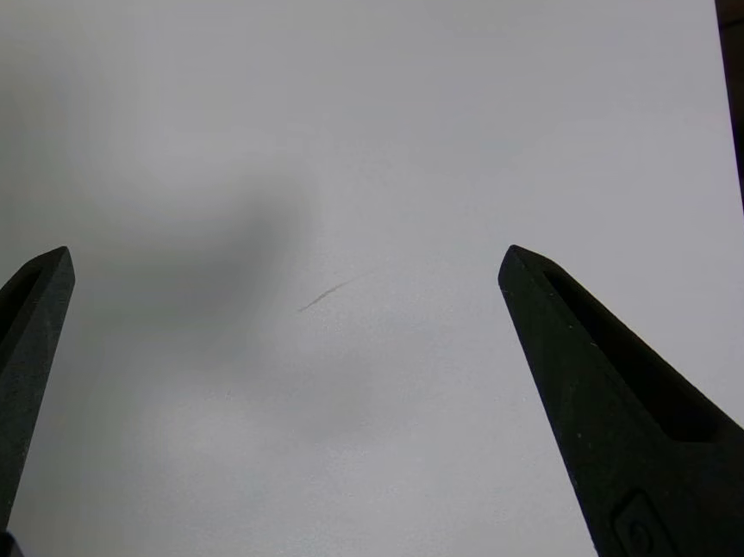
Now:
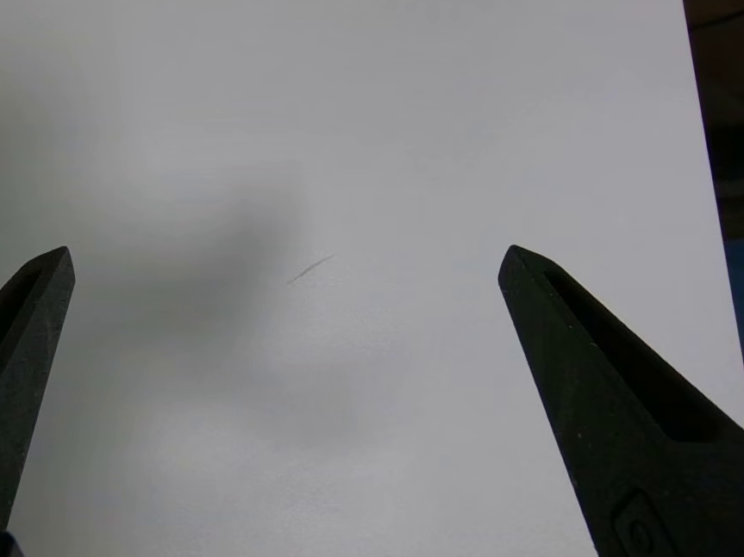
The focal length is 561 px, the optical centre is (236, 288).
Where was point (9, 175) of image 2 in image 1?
[16, 198]
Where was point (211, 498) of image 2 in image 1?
[219, 525]
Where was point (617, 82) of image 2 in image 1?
[642, 100]
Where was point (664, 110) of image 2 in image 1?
[690, 130]
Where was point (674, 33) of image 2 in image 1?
[704, 48]
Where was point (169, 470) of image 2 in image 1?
[177, 496]
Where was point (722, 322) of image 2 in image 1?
out of view
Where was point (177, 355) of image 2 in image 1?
[185, 382]
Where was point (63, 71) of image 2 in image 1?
[71, 92]
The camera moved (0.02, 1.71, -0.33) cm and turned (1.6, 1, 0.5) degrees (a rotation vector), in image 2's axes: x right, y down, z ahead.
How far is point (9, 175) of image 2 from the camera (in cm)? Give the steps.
In image 1: (16, 198)
Lens distortion: small
Without the rotation = (16, 198) rotated by (-1.6, -1, -0.5) degrees = (5, 215)
Parallax in y = 215 - 175 = 40 px
Pixels from centre = 215 - 288 = -73 px
Depth = (focal length * move down - pixels from centre * move ahead) / parallax = (561 * 1.71 - (-73) * (-0.33)) / 40 = (959.31 - 24.09) / 40 = 935.22 / 40 = 23.4 cm
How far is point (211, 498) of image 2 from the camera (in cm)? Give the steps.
In image 1: (219, 525)
Lens distortion: small
Without the rotation = (219, 525) rotated by (-1.6, -1, -0.5) degrees = (211, 544)
Parallax in y = 544 - 498 = 46 px
Pixels from centre = 544 - 288 = 256 px
Depth = (focal length * move down - pixels from centre * move ahead) / parallax = (561 * 1.71 - 256 * (-0.33)) / 46 = (959.31 - (-84.48)) / 46 = 1043.79 / 46 = 22.7 cm
